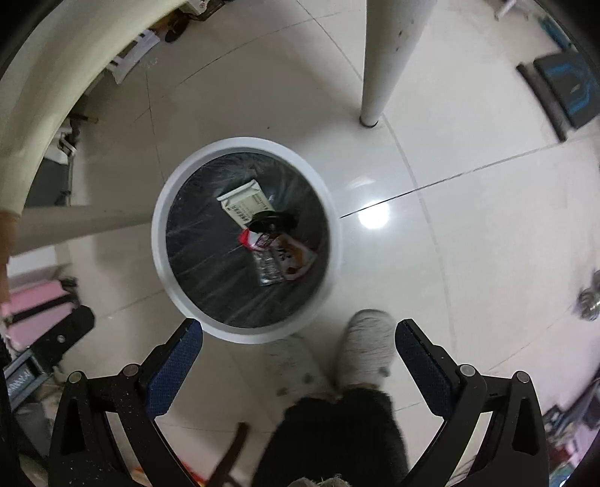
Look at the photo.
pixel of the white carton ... x=244, y=204
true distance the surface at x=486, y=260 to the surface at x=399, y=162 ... 325 mm
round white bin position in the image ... x=158, y=232
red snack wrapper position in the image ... x=245, y=238
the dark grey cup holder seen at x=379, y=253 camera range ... dark grey cup holder not visible
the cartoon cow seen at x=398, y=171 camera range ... not visible
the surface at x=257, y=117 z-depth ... 483 mm
